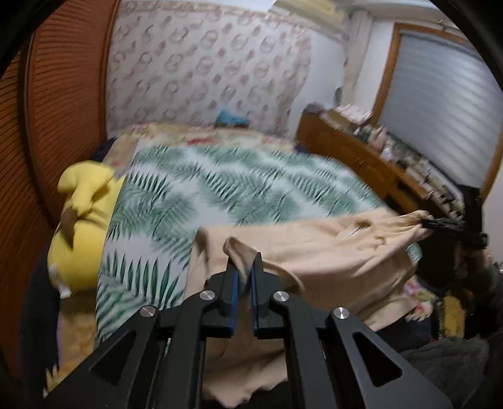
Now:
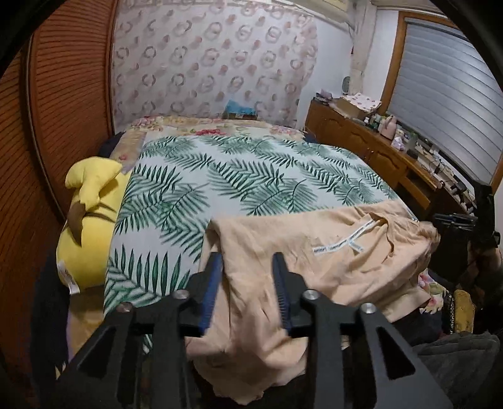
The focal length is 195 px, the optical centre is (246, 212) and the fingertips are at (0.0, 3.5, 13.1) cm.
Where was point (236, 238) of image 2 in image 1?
[223, 247]
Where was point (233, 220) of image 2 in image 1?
[220, 229]
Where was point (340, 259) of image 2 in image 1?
[324, 268]
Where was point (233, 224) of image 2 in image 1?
[221, 234]
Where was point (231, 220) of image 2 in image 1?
[219, 230]
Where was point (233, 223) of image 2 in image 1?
[221, 232]
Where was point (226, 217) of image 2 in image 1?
[214, 227]
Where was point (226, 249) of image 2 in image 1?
[213, 257]
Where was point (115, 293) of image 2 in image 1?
[107, 297]
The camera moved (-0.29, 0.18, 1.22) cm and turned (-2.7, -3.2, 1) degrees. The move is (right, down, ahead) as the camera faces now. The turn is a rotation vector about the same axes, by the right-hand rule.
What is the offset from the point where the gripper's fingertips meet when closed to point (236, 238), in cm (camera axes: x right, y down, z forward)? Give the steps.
In image 1: (223, 247)
Lens distortion: small
With the camera's turn undone = (223, 247) rotated by (2.7, 3.2, -1) degrees = (235, 238)
Shift in x = 235 - 236 = -1 px, too small to triangulate
Estimated depth: about 24.6 cm
Right of the camera = (x - centre x) * depth / focal length = (236 - 246) * 24.6 / 195 = -1.3 cm
Down from the camera = (y - centre y) * depth / focal length = (238 - 212) * 24.6 / 195 = 3.3 cm
Offset = (right, down, depth) - fingertips = (-1.3, 3.3, 24.6) - (0.0, 3.5, 13.1) = (-1.3, -0.2, 11.5) cm
Would the fingertips close on that exact spot? no
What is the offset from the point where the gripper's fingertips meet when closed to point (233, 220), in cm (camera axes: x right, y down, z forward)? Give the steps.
In image 1: (220, 229)
Lens distortion: small
With the camera's turn undone = (220, 229) rotated by (2.7, 3.2, -1) degrees = (231, 220)
Shift in x = 231 - 233 = -2 px, too small to triangulate
Estimated depth: about 26.3 cm
Right of the camera = (x - centre x) * depth / focal length = (233 - 246) * 26.3 / 195 = -1.8 cm
Down from the camera = (y - centre y) * depth / focal length = (220 - 212) * 26.3 / 195 = 1.1 cm
Offset = (right, down, depth) - fingertips = (-1.8, 1.1, 26.3) - (0.0, 3.5, 13.1) = (-1.8, -2.4, 13.2) cm
Would the fingertips close on that exact spot? no
